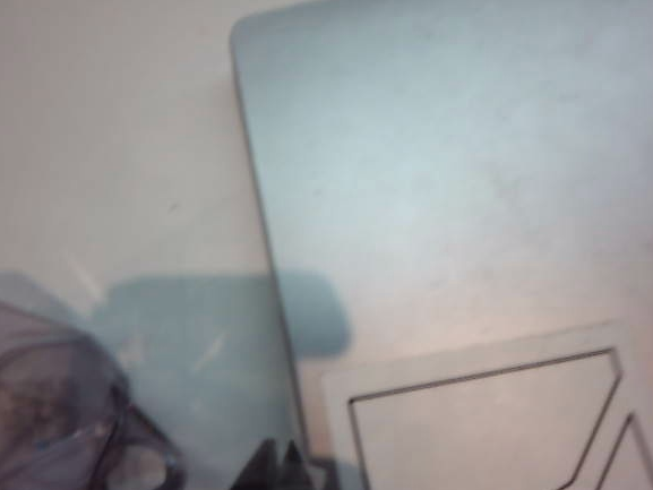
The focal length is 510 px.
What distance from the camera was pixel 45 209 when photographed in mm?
199

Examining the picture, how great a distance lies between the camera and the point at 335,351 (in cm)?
15.3

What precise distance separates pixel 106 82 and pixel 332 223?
0.387ft

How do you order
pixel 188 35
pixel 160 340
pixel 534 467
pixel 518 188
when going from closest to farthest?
pixel 534 467
pixel 518 188
pixel 160 340
pixel 188 35

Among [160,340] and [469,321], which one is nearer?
[469,321]

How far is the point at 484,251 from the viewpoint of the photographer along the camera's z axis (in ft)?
0.51

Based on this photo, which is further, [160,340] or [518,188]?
[160,340]

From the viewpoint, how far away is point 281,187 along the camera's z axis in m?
0.17

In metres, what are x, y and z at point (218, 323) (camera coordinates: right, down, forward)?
(-0.038, 0.027, 0.180)

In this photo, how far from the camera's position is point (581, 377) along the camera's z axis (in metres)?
0.14

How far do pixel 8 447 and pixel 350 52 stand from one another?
7.07 inches

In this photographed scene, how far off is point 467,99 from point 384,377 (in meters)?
0.09

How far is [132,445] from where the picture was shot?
0.566 feet

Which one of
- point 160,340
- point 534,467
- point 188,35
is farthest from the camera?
point 188,35

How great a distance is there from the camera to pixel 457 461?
142 mm

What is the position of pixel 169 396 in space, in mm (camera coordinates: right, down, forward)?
(-54, 52, 176)

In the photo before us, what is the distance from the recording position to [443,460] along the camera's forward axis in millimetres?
142

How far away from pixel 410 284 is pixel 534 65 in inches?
3.34

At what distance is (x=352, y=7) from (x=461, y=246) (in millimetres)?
94

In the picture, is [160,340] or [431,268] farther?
[160,340]

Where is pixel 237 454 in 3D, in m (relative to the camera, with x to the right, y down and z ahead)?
(-0.029, 0.069, 0.168)

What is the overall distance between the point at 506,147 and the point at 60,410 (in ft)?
0.57

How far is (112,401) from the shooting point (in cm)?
17.7
